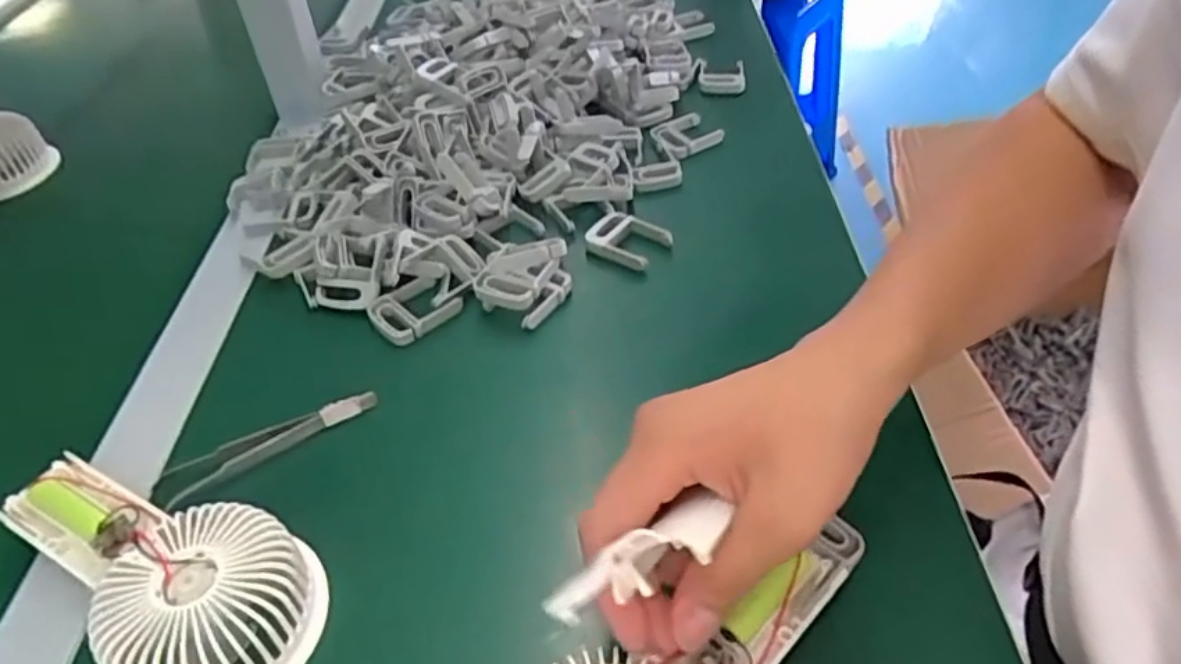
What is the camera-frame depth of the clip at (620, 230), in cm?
51.6
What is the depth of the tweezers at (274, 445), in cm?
40.5
